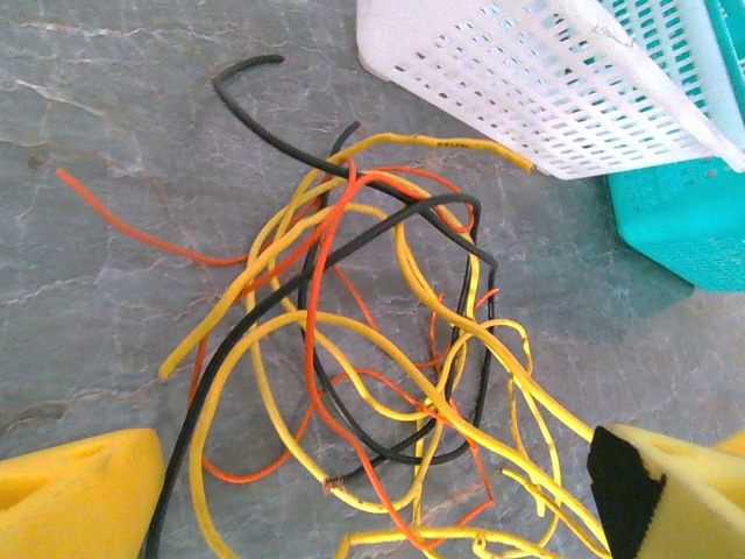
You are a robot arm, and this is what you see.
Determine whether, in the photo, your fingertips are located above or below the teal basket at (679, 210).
The fingertips appear below the teal basket at (679, 210) in the photo.
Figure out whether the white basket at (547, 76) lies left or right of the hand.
My answer: right.
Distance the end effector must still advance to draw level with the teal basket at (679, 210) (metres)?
Approximately 0.245 metres.
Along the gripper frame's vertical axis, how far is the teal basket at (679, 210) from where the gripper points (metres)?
Go 0.023 metres down.
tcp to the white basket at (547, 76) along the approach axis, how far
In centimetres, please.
16.4 centimetres forward.
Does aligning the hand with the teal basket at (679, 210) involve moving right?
Yes.
